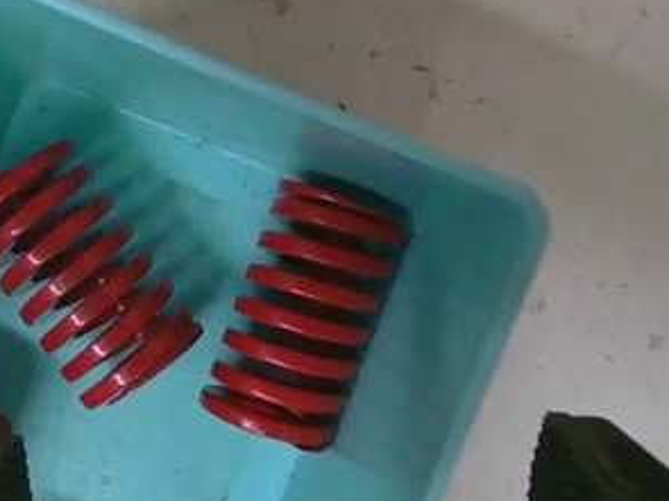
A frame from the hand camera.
How far does the camera sit from the spot at pixel <216, 298> in cm?

About 20.3 cm.

Please tell me the depth of the spot at pixel <232, 486> as seen from the camera. Give it in cm.

About 20.7 cm.

How far are the spot at pixel <223, 370> and the spot at pixel <466, 291> from each other in cm?

About 5.4 cm.

In terms of distance to the camera, which is greater: the spot at pixel <527, 211> or the spot at pixel <62, 291>?

The spot at pixel <62, 291>.

Distance of the spot at pixel <223, 370> from the lens in cm?

About 18.2 cm.

Quick one: the spot at pixel <466, 291> or the spot at pixel <191, 132>, which is farther out from the camera?

The spot at pixel <191, 132>.

If you measured straight from the spot at pixel <232, 486> to the spot at pixel <216, 298> with a ruler, what would you get in cm?

About 4.4 cm.

